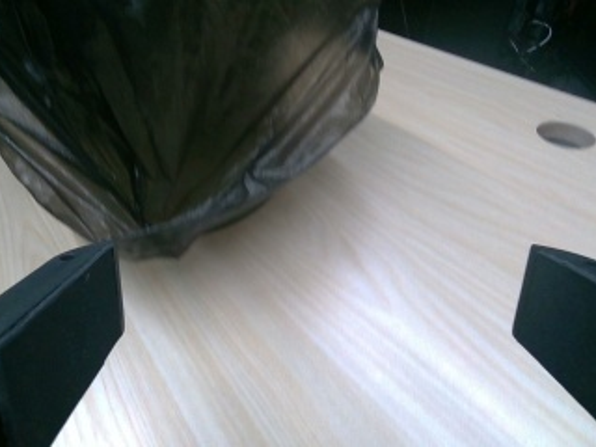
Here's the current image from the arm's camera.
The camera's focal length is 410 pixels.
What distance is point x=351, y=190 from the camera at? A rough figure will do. 33 cm.
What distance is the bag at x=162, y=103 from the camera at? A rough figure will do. 20 cm.
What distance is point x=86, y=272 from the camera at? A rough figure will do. 8 cm.
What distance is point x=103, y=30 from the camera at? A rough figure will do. 18 cm.
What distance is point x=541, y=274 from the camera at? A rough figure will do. 9 cm.
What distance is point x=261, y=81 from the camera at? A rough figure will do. 22 cm.
